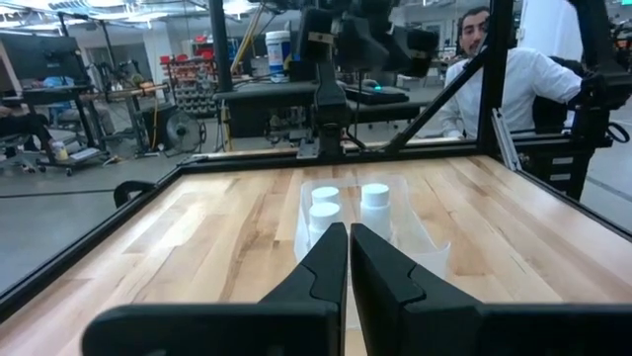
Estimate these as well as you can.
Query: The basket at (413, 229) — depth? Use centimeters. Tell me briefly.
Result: 46.9 cm, roughly.
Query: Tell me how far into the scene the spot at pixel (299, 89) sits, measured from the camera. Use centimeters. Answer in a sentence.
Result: That's 100.8 cm.
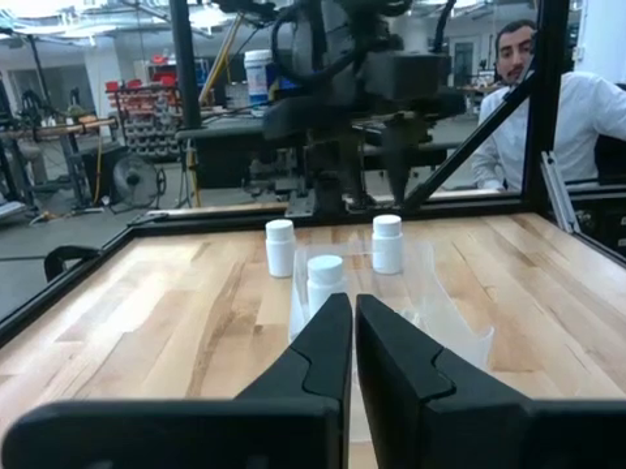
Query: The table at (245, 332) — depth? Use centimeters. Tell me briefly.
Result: 45.4 cm, roughly.
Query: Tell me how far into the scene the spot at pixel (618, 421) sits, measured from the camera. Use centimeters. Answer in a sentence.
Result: That's 3.5 cm.
